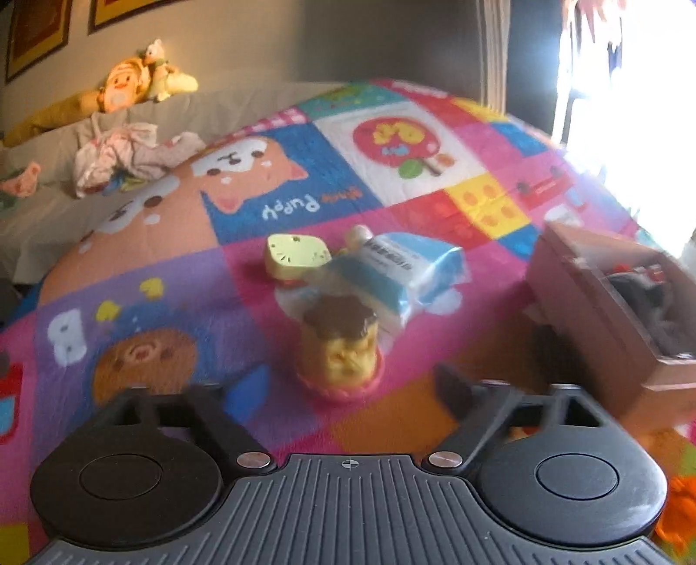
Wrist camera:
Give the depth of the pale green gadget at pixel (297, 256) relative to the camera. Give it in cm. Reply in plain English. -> Measured from the camera, the pale green gadget at pixel (297, 256) is 26.6 cm away.
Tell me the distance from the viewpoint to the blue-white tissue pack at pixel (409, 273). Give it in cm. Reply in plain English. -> The z-distance from the camera to the blue-white tissue pack at pixel (409, 273) is 21.8 cm.
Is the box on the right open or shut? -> The box is open at the top, and some things can be seen inside it.
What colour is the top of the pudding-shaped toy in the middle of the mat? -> Dark brown
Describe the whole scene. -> A gripper is held over a colourful children's mat with cartoon animals on it, where a few small objects are lying. A box stands on the right, and behind the mat is a sofa with plush toys and some cloth on it. Bright light comes in from the right.
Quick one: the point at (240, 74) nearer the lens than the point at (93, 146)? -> no
